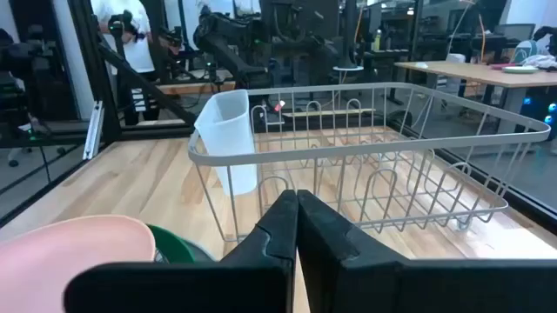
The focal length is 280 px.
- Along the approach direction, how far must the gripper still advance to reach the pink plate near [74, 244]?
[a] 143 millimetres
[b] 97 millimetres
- [a]
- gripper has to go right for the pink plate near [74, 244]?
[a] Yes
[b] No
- [b]
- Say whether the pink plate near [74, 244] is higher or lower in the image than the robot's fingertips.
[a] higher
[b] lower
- [b]
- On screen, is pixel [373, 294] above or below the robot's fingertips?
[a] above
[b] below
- [b]
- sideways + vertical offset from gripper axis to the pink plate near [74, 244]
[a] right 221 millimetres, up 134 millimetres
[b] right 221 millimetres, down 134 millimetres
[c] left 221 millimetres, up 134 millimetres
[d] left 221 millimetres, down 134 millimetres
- [d]
